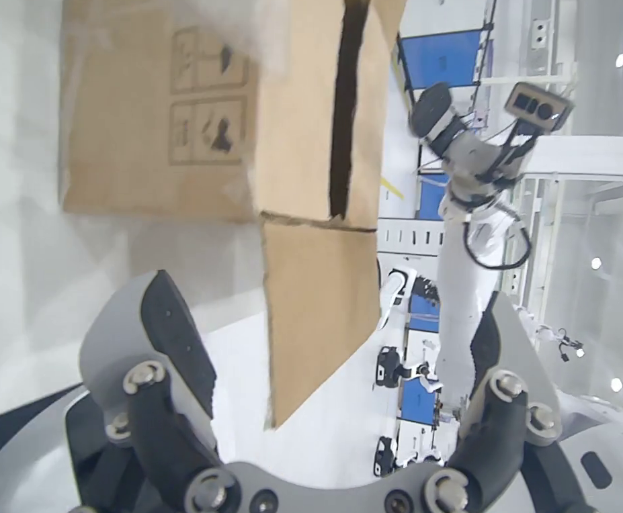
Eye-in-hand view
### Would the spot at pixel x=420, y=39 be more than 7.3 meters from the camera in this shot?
no

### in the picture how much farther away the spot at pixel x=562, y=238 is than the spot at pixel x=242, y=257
5.0 meters

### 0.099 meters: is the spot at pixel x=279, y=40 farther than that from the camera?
yes

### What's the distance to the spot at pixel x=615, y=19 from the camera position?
4.2 meters

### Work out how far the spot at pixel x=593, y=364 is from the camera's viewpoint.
4.9 meters

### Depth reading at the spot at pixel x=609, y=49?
4.3 meters

